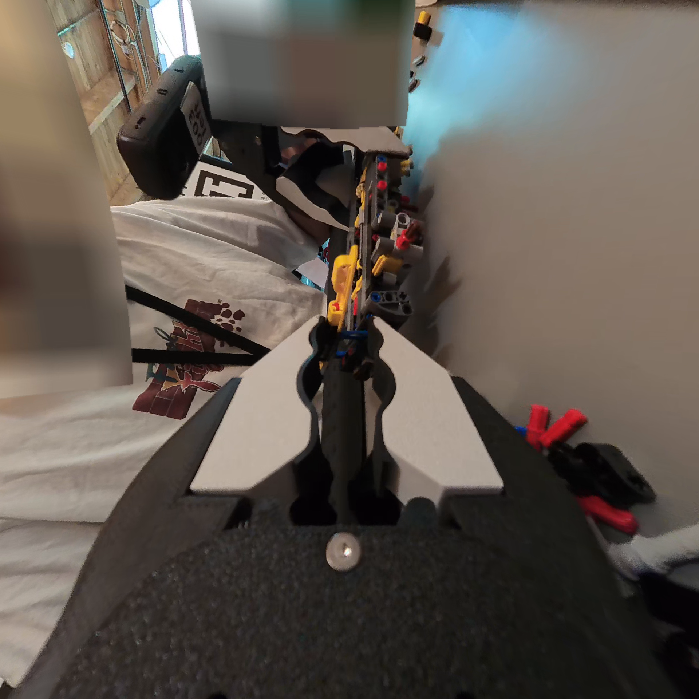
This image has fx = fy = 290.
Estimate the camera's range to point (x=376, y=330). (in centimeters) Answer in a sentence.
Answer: The distance between the lens and point (x=376, y=330) is 12.0 cm.
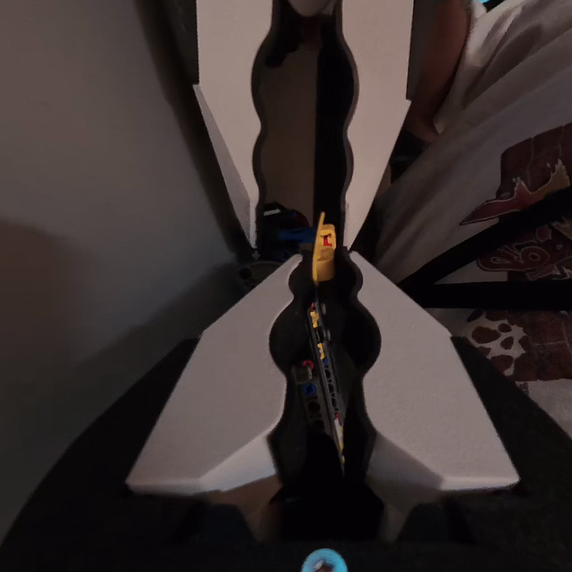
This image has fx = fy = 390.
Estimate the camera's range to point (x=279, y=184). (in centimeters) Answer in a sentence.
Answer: The distance between the lens and point (x=279, y=184) is 24.5 cm.
